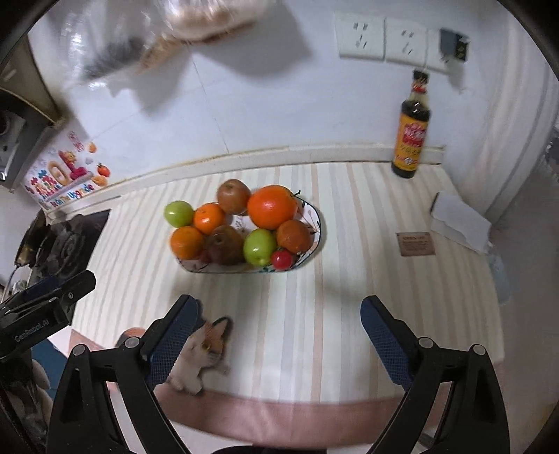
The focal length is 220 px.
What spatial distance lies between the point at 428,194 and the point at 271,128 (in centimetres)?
36.6

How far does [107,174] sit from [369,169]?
0.759 m

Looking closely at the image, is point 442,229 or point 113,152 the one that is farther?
point 113,152

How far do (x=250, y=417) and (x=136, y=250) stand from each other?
1.387 feet

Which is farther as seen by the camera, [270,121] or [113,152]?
[113,152]

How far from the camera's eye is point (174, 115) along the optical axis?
380 millimetres

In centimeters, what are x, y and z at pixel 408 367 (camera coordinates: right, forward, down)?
(4.9, 6.1, 4.9)

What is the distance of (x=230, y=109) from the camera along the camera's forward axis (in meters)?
0.379

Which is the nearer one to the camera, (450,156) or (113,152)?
(450,156)

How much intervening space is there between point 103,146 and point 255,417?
0.718 m

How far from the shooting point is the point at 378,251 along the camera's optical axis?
336 millimetres

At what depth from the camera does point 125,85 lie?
29.0 cm

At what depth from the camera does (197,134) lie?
16.95 inches

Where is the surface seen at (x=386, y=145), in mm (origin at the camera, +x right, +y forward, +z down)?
(246, 418, -212)

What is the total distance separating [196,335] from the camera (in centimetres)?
30.9

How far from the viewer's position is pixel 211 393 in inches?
9.98

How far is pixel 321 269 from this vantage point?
33.8 centimetres
